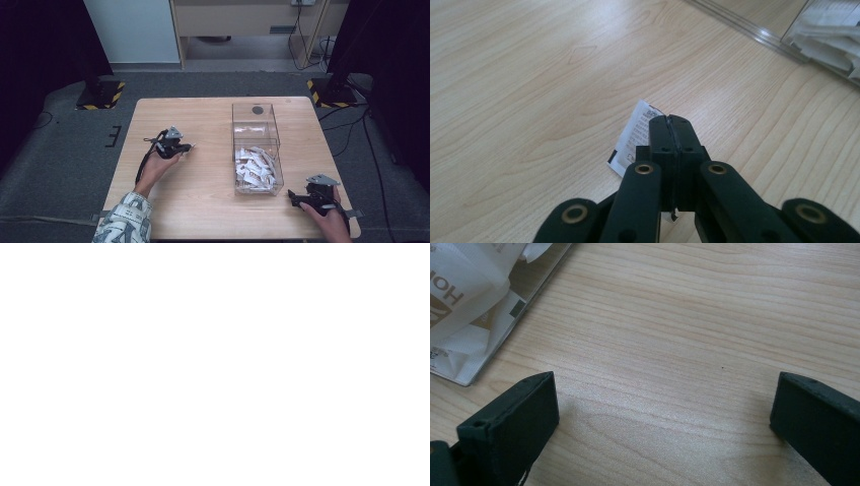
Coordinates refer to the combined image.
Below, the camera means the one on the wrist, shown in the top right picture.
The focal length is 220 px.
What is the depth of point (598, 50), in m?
0.203
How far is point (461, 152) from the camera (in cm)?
15.4
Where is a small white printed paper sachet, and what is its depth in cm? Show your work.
Pixel: (637, 133)
Endpoints: (616, 172), (652, 106)
Apparent size = √((652 - 616)² + (172 - 106)²) = 75 px
Physical size ≈ 4.8 cm
Depth = focal length × physical size / apparent size = 220 × 4.8 / 75 = 14.1 cm
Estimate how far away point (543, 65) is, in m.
0.194
